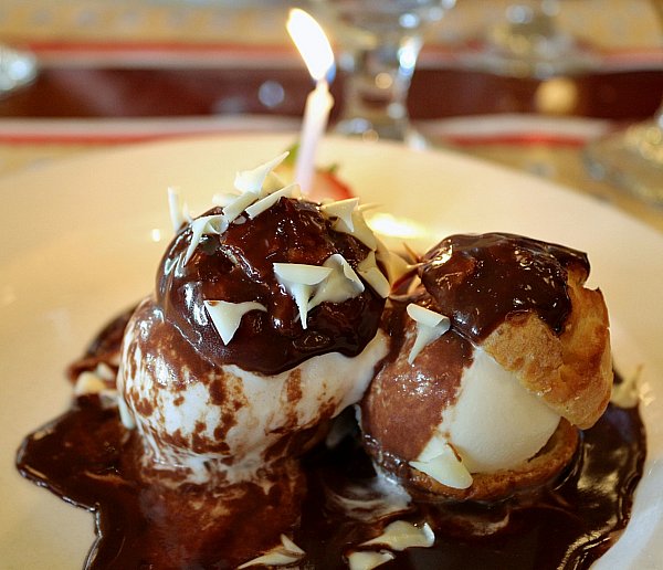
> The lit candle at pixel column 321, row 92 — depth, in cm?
34.9 centimeters
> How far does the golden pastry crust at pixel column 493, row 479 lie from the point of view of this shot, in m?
0.271 meters
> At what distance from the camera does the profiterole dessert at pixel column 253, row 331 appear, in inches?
10.2 inches
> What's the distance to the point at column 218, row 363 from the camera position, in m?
0.263 meters
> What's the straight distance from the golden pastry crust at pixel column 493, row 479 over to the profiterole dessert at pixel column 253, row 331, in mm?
64 millimeters
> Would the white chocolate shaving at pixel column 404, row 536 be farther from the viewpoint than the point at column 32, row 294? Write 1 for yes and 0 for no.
0
